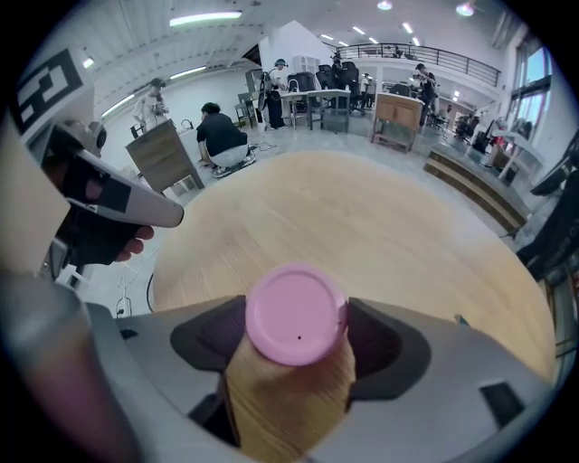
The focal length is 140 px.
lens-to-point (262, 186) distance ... 9.9 in
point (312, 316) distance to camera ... 3.4 in
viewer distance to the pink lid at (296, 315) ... 3.5 in
